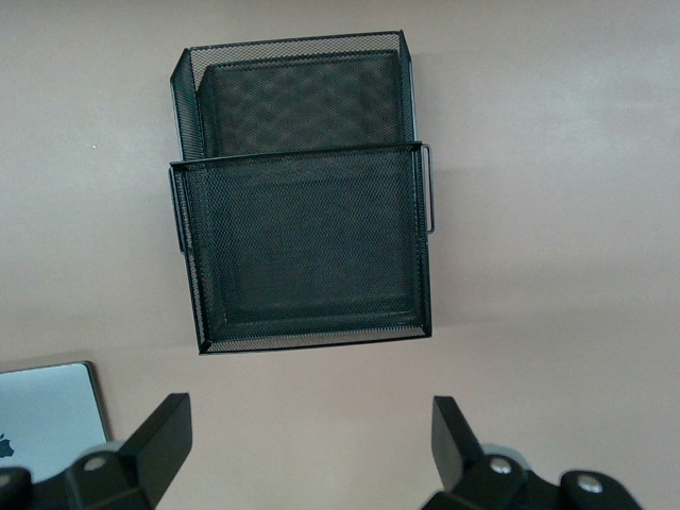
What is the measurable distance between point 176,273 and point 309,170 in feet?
0.769

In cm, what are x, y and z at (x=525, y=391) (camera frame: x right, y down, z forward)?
(26.9, 19.8, 60.1)

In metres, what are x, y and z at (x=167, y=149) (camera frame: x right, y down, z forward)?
(-0.234, -0.143, 0.545)

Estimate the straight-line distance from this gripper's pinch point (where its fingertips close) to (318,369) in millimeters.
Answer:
444

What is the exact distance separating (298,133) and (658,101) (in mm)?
476

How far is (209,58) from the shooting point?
0.515 m

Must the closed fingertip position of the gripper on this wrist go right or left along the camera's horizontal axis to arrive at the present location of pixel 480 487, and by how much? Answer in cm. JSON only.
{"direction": "right", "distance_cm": 4.4}

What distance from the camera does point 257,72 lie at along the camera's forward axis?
0.526m

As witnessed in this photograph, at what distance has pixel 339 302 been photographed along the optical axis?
56.7 centimetres

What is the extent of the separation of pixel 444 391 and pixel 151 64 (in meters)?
0.602

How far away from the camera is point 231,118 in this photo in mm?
536

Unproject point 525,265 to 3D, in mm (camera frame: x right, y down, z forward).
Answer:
(254, 12, 571)

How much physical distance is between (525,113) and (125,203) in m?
0.549

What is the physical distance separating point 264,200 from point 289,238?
61mm

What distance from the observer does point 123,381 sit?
0.598 meters

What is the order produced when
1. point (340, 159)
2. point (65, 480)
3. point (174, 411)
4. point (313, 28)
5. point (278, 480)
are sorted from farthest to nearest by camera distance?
point (278, 480), point (313, 28), point (340, 159), point (174, 411), point (65, 480)

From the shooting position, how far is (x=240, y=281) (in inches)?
22.24

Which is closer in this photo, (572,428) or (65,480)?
(65,480)

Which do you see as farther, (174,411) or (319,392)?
(319,392)

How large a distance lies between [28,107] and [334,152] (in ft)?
1.432

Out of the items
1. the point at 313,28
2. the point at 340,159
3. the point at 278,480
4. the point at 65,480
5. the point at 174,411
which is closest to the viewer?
the point at 65,480

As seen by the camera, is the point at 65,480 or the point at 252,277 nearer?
the point at 65,480

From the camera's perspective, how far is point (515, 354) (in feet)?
1.940

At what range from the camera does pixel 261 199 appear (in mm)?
548

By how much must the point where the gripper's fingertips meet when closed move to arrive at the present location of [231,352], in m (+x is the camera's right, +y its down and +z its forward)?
(-0.106, 0.041, 0.267)

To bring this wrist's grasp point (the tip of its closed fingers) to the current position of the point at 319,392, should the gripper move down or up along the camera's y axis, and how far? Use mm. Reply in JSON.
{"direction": "down", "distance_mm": 139}

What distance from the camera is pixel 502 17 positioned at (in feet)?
1.706
